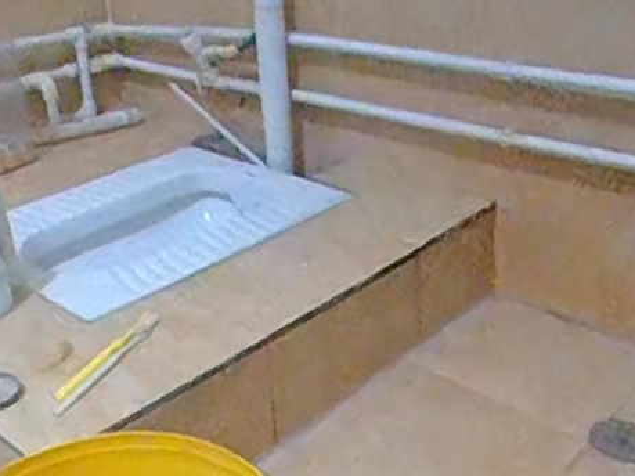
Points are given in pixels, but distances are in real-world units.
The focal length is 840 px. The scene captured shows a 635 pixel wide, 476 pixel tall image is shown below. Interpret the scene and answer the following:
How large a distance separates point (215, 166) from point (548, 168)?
0.672 metres

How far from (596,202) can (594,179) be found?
57 millimetres

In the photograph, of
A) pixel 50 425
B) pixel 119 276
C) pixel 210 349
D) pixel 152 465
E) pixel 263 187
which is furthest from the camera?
pixel 263 187

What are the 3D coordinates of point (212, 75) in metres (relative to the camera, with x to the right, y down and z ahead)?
(-0.227, -0.352, 1.807)

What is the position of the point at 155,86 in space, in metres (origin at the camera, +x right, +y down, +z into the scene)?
(-0.382, -0.358, 1.967)

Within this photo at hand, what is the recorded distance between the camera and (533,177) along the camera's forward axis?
50.76 inches

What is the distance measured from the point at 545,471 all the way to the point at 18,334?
64.4cm

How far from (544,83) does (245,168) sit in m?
0.607

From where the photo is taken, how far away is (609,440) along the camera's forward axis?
1.025 m

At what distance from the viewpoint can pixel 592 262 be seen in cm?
136.2

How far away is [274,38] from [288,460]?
0.922 metres

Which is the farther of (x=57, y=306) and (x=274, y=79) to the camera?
(x=274, y=79)

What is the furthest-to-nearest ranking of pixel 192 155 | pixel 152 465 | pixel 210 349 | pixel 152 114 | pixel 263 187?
pixel 152 114
pixel 192 155
pixel 263 187
pixel 210 349
pixel 152 465

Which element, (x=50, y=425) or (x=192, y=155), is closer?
(x=50, y=425)

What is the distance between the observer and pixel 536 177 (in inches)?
50.61

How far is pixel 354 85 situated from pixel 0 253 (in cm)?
73.4

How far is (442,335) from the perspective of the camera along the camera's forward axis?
1.186 metres

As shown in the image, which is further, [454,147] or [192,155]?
[192,155]

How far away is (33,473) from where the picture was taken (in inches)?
24.25

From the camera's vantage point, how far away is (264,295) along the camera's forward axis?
43.57 inches

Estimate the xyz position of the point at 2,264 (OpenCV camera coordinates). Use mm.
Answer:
(-407, 35, 1067)

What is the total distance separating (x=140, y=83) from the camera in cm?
198.4

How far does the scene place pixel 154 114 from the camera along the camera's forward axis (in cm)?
199.3
